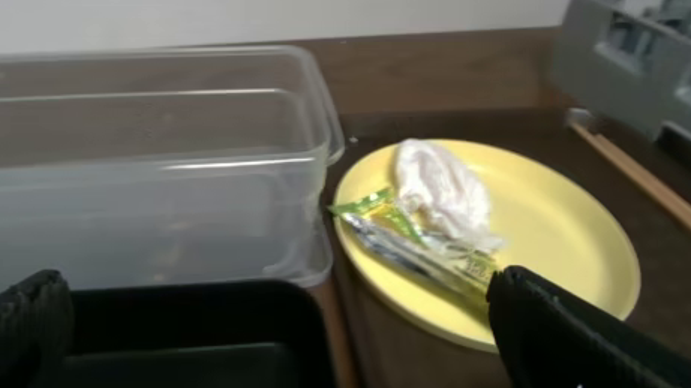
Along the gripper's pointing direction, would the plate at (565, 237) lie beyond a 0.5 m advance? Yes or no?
no

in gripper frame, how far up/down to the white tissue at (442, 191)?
You'd move 118 mm down.

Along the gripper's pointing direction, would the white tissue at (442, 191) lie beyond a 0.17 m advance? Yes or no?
yes

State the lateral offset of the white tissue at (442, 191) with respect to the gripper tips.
Maybe 114 mm to the right.

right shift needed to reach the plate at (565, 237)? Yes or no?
yes

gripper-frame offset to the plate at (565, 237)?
Move 196 mm to the right, 142 mm down and 191 mm forward.

